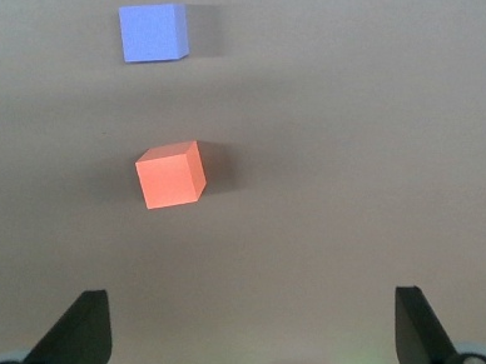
<question>A gripper heading camera-right to come level with the orange block located at column 172, row 176 halts here. Which error is this, stopped short or overshot?</question>
<answer>Overshot</answer>
<question>Which side border of the image, left or right, has more space between it and the blue block located at column 152, row 29?</question>
<answer>Right</answer>
<question>Could a small rightward step, from the camera's view, help line the gripper up with the orange block located at column 172, row 176?</question>
<answer>No</answer>
